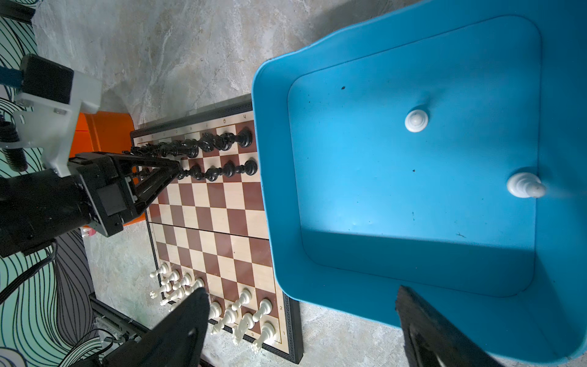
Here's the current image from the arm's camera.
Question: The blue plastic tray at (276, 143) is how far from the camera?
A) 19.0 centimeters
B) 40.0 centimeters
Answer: A

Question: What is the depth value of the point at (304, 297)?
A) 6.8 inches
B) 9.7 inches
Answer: A

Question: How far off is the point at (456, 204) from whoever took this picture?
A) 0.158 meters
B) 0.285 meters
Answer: A

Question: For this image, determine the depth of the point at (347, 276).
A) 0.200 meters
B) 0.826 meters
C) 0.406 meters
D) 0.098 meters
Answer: A

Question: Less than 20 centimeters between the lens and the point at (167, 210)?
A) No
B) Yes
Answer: A

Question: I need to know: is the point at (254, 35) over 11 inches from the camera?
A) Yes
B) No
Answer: B

